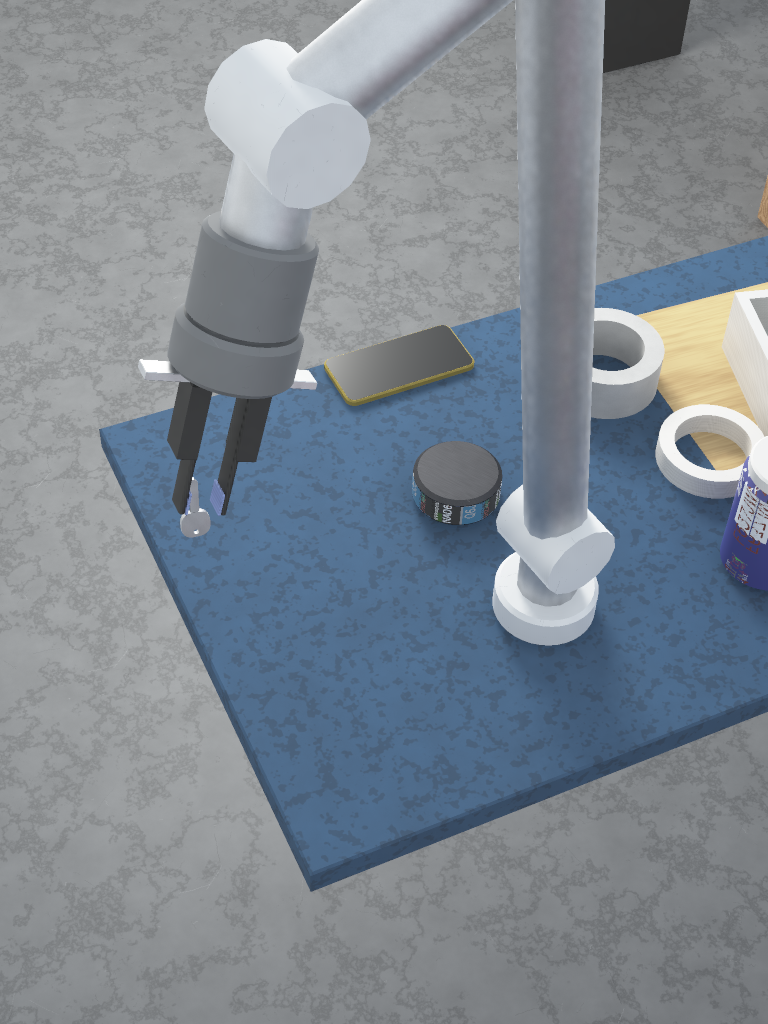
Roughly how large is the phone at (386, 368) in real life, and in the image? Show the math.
Actual span ≈ 14.7 cm
Endpoints: (334, 384), (463, 345)
Apparent span = √((463 - 334)² + (384 - 345)²) = 135 px
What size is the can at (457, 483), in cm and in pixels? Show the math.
Actual span ≈ 8.4 cm
Endpoints: (412, 483), (501, 483)
Apparent span = 501 - 412 = 89 px
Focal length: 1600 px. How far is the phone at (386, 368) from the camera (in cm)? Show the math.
Depth = focal length · actual span / apparent span = 1600 · 14.7 / 135 = 174.2 cm
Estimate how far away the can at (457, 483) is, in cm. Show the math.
Depth = focal length · actual span / apparent span = 1600 · 8.4 / 89 = 151.0 cm
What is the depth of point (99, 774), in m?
2.226
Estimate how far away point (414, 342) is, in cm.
168.0
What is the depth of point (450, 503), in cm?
149.7
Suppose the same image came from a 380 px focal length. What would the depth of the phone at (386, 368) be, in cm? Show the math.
Depth = focal length · actual span / apparent span = 380 · 14.7 / 135 = 41.4 cm
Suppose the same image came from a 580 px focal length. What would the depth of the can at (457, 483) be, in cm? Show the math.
Depth = focal length · actual span / apparent span = 580 · 8.4 / 89 = 54.7 cm
